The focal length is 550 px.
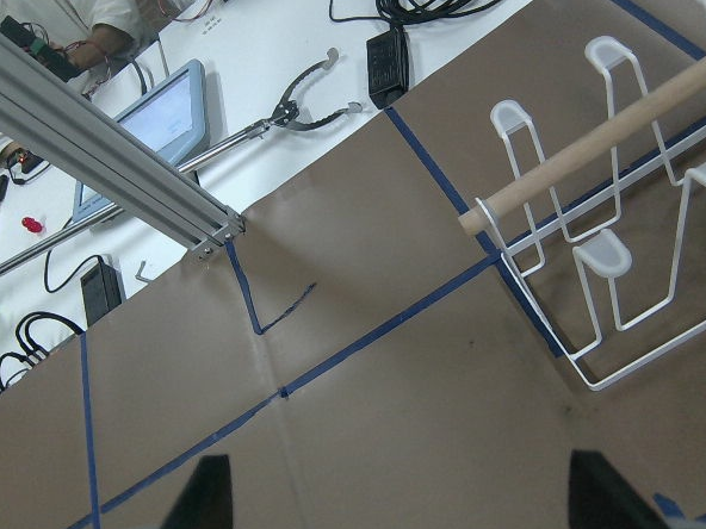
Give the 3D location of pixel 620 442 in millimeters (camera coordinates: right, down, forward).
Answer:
(184, 123, 380)

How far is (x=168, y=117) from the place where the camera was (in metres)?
0.928

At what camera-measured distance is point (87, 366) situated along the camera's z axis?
0.690m

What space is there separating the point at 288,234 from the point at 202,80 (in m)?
0.459

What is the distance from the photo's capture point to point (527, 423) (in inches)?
16.31

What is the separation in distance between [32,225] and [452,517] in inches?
37.22

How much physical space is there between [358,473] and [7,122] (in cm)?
41.3

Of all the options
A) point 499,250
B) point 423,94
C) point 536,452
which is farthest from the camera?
point 423,94

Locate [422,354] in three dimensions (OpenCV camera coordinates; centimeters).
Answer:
(6.0, 7.8, 47.9)

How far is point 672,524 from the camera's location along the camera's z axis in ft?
1.141

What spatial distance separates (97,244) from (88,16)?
2.568 feet

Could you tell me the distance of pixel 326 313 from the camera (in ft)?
1.791

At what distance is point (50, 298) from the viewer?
928mm

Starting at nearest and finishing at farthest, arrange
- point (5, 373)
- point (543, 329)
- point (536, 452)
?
1. point (536, 452)
2. point (543, 329)
3. point (5, 373)

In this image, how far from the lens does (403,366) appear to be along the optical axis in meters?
0.483

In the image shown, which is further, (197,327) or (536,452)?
(197,327)

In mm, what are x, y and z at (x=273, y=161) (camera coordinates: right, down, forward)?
(-114, -148, 799)

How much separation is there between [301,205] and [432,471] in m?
0.321

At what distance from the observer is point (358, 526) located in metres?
0.444

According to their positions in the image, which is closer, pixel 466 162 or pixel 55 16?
pixel 466 162

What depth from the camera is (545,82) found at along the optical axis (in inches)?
21.03

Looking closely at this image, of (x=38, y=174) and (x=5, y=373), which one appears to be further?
(x=38, y=174)

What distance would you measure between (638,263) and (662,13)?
251 mm
